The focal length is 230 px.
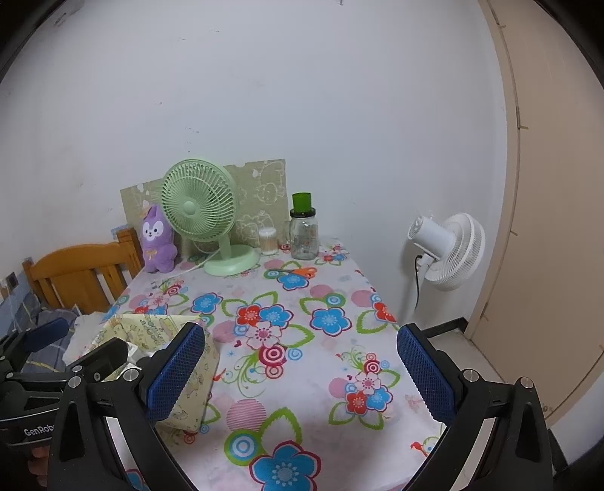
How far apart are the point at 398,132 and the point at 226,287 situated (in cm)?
73.9

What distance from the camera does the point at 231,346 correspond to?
0.392 metres

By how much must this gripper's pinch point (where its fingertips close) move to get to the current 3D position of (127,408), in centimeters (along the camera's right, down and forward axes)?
(-5.7, 1.2, -8.2)

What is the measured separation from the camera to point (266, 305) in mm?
496

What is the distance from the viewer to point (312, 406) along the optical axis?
28.0 centimetres

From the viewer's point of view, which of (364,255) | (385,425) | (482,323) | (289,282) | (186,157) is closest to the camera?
(385,425)

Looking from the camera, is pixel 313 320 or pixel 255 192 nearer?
pixel 313 320

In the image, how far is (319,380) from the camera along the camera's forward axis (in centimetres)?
31.9

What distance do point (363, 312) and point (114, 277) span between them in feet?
2.987

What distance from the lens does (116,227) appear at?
67.0 cm

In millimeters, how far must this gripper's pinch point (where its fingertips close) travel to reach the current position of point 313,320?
328

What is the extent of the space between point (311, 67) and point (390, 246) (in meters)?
0.711

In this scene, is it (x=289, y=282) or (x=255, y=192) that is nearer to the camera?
(x=289, y=282)

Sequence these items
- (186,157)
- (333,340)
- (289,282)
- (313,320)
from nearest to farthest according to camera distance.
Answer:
(333,340)
(313,320)
(289,282)
(186,157)

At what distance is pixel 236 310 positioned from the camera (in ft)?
1.593

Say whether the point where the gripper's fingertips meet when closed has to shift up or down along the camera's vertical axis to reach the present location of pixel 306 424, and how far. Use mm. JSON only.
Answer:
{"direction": "down", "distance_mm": 185}

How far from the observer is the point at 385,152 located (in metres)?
0.696

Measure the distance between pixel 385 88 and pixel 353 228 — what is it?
0.522m

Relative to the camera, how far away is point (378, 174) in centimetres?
73.1

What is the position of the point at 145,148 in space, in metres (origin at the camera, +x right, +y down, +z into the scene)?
(-0.508, -0.364, 0.577)

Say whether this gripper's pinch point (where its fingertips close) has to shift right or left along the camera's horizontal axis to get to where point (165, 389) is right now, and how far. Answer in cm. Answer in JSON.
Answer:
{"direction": "left", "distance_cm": 5.3}

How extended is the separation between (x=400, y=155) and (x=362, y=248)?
37.5cm

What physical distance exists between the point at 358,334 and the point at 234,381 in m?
0.231

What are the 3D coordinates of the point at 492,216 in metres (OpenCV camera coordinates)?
(0.968, -0.211, 0.859)

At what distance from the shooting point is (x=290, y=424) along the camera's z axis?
0.835 ft

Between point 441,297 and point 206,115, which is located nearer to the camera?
point 206,115

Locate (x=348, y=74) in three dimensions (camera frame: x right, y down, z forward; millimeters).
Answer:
(157, -587, 560)
